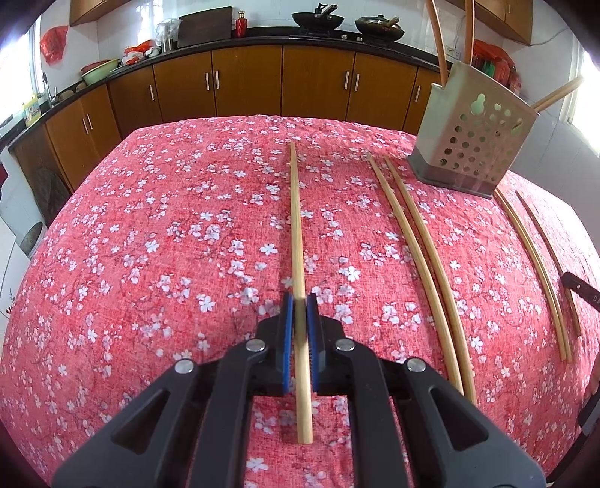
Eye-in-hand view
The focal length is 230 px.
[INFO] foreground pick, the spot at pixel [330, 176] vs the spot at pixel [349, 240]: spot at pixel [349, 240]
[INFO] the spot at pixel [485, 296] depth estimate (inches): 5
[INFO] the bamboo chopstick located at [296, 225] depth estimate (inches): 7
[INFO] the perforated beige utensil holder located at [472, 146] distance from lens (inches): 7
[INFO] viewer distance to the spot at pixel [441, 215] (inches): 8
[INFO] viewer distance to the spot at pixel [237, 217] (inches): 7
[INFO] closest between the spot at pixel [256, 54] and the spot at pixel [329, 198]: spot at pixel [329, 198]
